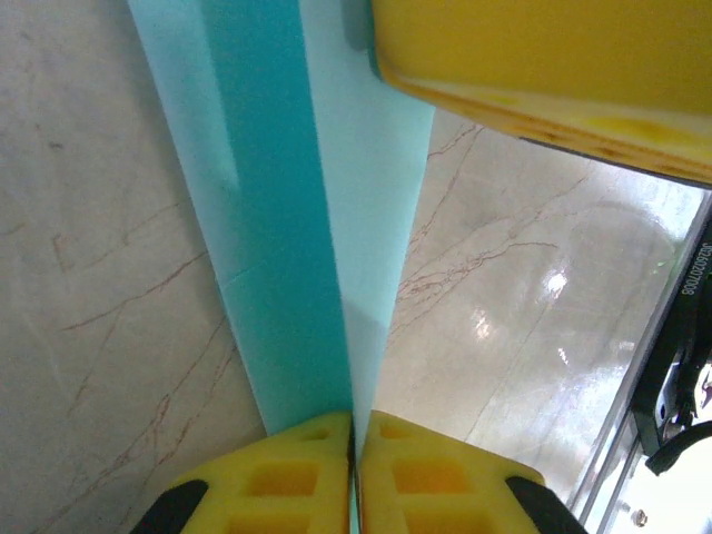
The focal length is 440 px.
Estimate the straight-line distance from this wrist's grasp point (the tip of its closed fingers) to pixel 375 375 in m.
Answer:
0.013

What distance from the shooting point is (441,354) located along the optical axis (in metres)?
0.114

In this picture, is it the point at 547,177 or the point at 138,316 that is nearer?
the point at 138,316

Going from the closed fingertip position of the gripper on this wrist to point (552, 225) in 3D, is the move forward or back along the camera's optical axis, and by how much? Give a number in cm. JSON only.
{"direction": "forward", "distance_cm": 5.3}

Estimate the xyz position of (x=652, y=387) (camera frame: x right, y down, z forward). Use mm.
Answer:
(159, 63, 227)

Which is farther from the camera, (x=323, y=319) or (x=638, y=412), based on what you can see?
(x=638, y=412)

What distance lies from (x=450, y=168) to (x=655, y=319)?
7.85 inches

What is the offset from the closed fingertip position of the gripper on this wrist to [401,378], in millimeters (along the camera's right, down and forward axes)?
(12, -9, 13)

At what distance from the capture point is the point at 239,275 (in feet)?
0.230

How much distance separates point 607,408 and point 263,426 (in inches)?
7.42

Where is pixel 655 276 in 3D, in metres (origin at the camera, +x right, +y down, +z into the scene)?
(0.161, 0.004, 0.227)

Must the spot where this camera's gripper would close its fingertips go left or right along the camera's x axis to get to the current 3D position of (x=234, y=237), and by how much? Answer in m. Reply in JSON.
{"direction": "left", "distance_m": 0.019}

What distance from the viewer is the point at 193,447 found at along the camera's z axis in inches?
2.88

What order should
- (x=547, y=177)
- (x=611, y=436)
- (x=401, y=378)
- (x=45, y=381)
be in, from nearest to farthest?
1. (x=45, y=381)
2. (x=401, y=378)
3. (x=547, y=177)
4. (x=611, y=436)

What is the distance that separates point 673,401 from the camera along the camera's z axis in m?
0.247

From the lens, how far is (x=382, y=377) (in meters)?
0.101

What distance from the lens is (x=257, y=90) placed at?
0.063 metres

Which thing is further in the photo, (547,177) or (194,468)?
(547,177)

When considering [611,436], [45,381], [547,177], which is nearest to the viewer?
[45,381]

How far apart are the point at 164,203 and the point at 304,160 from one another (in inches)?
0.87

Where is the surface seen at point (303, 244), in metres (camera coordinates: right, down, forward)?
(-0.008, -0.004, 0.072)

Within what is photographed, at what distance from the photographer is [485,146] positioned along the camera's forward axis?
11.6 cm

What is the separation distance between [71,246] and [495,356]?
0.114m

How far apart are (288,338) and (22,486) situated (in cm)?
4.2

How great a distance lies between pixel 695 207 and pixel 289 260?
0.951 ft

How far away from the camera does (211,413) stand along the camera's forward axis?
0.075 m

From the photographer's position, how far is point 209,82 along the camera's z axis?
6.0cm
